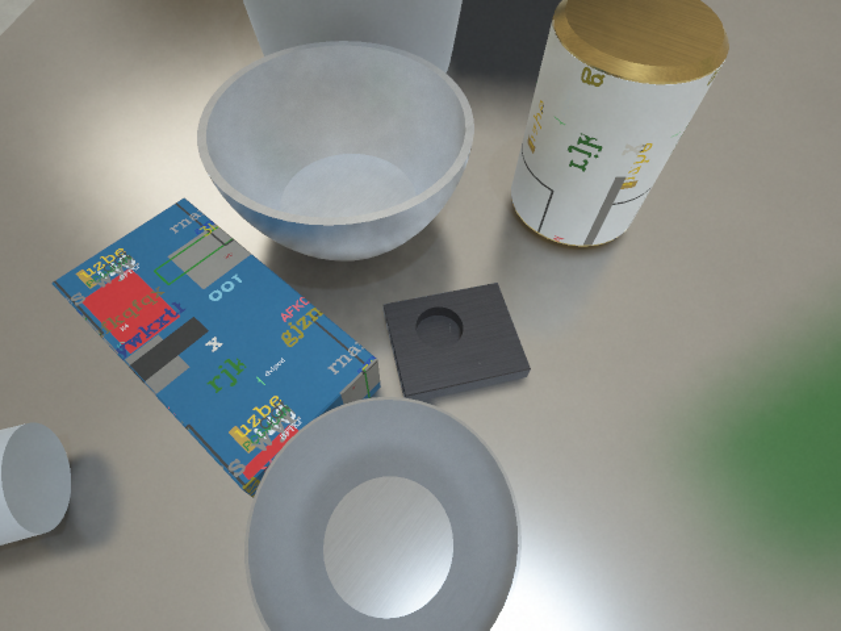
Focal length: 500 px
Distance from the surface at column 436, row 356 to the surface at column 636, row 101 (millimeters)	138
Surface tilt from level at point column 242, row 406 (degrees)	0
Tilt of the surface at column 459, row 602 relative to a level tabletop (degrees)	55
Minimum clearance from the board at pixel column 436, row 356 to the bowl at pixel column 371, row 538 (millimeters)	23
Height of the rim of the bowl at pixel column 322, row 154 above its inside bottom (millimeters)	55
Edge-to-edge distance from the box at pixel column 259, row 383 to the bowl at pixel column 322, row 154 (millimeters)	11
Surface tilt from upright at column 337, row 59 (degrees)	8
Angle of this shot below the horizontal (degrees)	59
